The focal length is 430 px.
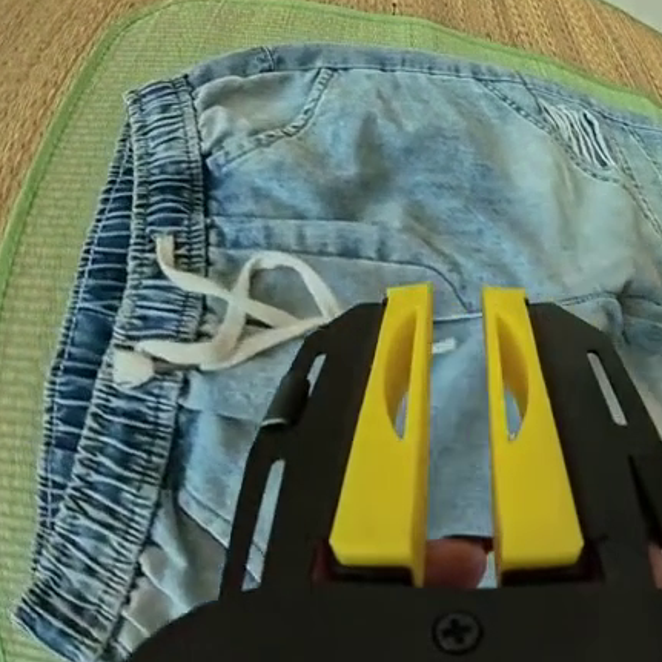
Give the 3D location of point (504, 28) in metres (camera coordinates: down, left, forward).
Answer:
(-0.379, -0.192, 0.427)

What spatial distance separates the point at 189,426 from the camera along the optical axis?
0.220 metres

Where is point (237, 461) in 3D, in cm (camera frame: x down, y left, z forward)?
(6.4, 4.9, 21.5)

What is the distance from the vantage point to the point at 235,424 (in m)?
0.221

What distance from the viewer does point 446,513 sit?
8.65 inches

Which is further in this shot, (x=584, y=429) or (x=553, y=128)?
(x=553, y=128)

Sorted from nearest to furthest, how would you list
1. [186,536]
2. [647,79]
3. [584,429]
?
[584,429], [186,536], [647,79]

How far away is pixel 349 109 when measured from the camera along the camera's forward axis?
30.4 centimetres

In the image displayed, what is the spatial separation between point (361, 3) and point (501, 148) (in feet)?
0.790

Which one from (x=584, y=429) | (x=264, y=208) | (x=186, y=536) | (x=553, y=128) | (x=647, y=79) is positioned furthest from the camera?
(x=647, y=79)

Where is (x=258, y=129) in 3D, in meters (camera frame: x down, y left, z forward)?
(-0.135, 0.055, 0.284)

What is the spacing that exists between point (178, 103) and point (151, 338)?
0.171 meters

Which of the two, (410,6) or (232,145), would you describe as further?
(410,6)

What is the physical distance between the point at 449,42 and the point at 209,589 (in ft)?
1.658

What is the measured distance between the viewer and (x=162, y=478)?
0.692 ft

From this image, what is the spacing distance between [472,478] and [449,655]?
7.84 inches

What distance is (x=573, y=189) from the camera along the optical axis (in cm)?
32.9

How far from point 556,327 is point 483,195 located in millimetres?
252

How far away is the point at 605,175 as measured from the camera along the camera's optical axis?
345 millimetres

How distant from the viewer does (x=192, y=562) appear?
0.650 feet

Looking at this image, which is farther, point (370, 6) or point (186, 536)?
point (370, 6)

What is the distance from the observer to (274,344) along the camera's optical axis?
23.7 cm

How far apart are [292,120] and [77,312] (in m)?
0.197
